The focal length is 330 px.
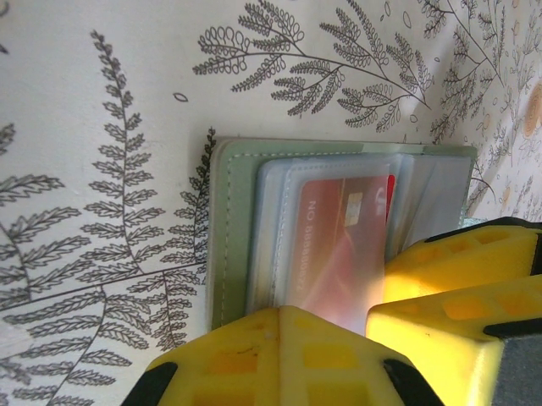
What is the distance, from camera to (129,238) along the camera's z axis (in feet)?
0.230

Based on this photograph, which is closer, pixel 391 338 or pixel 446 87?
pixel 391 338

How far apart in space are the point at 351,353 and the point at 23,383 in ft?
0.211

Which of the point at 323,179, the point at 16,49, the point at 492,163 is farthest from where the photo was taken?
the point at 492,163

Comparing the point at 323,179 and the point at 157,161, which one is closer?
the point at 157,161

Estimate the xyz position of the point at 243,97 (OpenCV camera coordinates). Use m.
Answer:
(-0.007, -0.026, 0.080)

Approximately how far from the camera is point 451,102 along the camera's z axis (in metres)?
0.155

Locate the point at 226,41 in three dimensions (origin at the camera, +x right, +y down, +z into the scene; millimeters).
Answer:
(-11, -37, 74)

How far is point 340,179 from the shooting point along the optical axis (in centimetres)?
9.8

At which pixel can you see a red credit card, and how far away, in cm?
(339, 228), 10.3 cm

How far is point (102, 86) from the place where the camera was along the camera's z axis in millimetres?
60

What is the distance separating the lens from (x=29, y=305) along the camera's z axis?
0.060m

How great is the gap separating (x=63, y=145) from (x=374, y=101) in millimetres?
96

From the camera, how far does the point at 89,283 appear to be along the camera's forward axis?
2.62 inches

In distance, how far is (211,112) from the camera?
0.076 meters

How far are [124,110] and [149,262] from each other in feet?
0.109

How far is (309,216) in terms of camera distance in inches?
3.63

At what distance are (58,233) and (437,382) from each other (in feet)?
0.320
